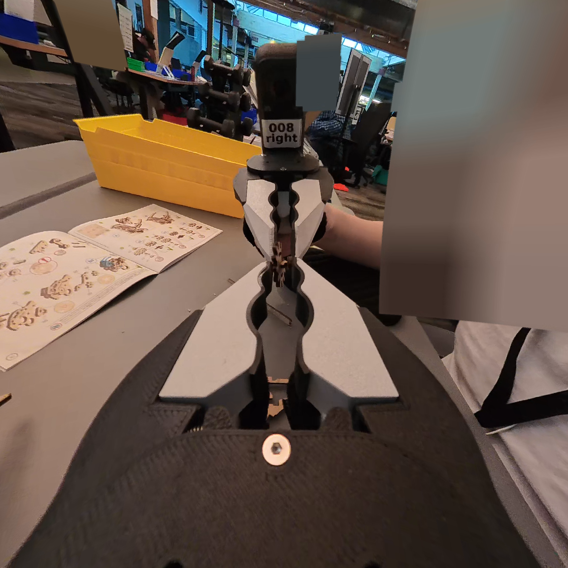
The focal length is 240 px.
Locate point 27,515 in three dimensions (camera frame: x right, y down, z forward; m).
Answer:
(-0.137, 0.124, 0.127)

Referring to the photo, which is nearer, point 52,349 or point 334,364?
point 334,364

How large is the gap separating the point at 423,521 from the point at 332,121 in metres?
2.101

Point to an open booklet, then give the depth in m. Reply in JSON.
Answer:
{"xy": [92, 270], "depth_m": 0.263}

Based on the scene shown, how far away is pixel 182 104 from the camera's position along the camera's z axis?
4067 millimetres

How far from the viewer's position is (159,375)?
0.070 m

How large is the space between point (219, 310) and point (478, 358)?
297 millimetres

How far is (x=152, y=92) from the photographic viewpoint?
349.2 centimetres

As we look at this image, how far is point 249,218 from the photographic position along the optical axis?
0.184m

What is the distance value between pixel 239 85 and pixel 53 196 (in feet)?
2.817

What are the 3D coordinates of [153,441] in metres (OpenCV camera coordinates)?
(-0.030, 0.036, 0.055)

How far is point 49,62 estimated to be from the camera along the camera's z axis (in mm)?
1620

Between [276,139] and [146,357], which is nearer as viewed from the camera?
[146,357]

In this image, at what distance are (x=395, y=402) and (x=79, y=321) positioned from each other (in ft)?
0.880

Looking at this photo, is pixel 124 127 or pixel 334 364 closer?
pixel 334 364

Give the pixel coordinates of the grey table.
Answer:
[172, 322]

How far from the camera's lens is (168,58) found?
343.2cm

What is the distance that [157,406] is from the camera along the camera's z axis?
0.205ft

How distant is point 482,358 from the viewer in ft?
0.835
